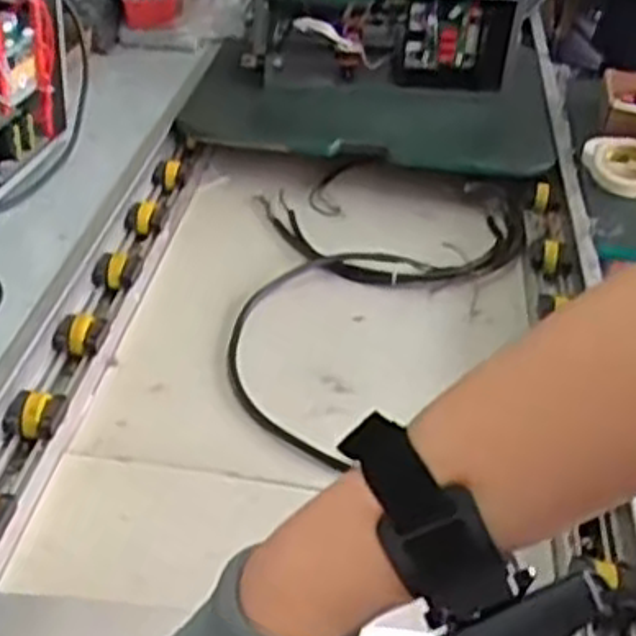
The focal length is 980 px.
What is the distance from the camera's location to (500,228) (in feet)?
5.208

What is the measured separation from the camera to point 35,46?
137.7cm

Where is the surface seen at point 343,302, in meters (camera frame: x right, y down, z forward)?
(0.035, -0.021, 1.357)

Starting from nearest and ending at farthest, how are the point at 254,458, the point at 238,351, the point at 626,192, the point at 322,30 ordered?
the point at 254,458
the point at 238,351
the point at 626,192
the point at 322,30

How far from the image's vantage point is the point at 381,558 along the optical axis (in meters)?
0.344

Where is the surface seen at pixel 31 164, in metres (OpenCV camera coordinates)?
(-0.419, -0.224, 1.423)

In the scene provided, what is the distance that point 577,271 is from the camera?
4.599 ft

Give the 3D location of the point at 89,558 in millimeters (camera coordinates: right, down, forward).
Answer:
(-214, 225, 913)

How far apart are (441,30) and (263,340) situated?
2.585ft

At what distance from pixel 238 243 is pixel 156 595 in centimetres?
72.7

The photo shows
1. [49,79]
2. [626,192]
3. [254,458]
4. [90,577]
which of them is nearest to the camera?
[90,577]

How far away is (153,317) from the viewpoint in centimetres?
123.8

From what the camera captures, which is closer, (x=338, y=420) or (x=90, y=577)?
(x=90, y=577)

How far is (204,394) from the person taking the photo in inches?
44.63

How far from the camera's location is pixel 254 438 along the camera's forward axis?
106.7cm

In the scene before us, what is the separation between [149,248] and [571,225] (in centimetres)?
64.9

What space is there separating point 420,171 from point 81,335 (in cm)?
69.5

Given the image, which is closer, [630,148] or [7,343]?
[7,343]

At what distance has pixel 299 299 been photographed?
1.353 metres

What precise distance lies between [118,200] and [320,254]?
12.15 inches

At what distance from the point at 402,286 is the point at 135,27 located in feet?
2.868

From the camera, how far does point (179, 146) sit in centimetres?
162.0
